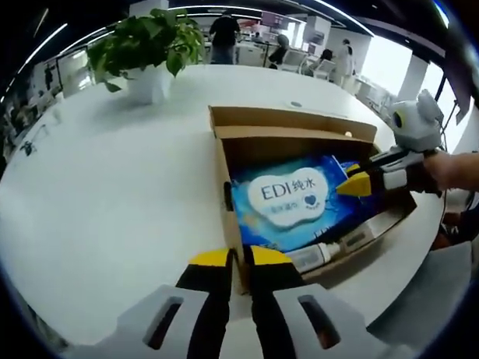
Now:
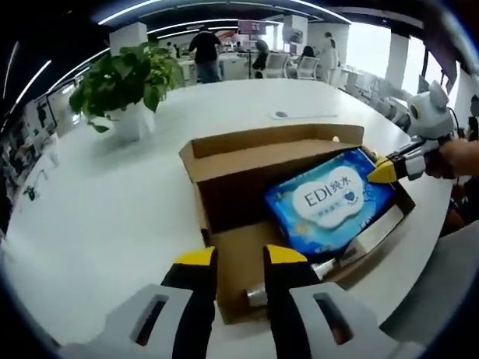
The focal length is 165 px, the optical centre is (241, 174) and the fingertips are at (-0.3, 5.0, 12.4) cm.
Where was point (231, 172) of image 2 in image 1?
[256, 135]
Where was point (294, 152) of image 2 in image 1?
[311, 135]
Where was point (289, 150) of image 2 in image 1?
[306, 133]
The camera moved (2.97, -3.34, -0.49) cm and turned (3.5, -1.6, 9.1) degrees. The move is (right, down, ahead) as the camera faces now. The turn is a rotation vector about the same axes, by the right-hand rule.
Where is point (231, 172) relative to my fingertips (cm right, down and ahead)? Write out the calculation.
In image 1: (256, 135)
Lens distortion: small
Corrected for the turn = (256, 135) rotated by (-3.5, 1.6, -9.1) degrees = (255, 143)
Disparity in y = 143 - 172 = -29 px
Pixels from centre = 143 - 174 = -31 px
Depth = (focal length * move down - pixels from centre * move ahead) / disparity = (165 * (-3.34) - (-31) * (-0.49)) / (-29) = (-551.1 - 15.19) / (-29) = -566.29 / (-29) = 19.5 cm
Right of the camera = (x - centre x) * depth / focal length = (231 - 241) * 19.5 / 165 = -1.2 cm
Down from the camera = (y - centre y) * depth / focal length = (172 - 174) * 19.5 / 165 = -0.2 cm
Offset = (right, down, depth) - fingertips = (-1.2, -0.2, 19.5) - (-0.3, 5.0, 12.4) = (-0.9, -5.2, 7.1) cm
Is that point where the fingertips would close? no
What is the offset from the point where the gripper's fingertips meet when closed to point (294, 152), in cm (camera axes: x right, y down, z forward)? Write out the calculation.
In image 1: (311, 135)
Lens distortion: too large to triangulate
Depth ≈ 25.2 cm
Right of the camera ≈ 8.6 cm
Down from the camera ≈ -3.6 cm
Offset = (right, down, depth) - fingertips = (8.6, -3.6, 25.2) - (-0.3, 5.0, 12.4) = (8.9, -8.6, 12.8) cm
Is that point where the fingertips would close? no
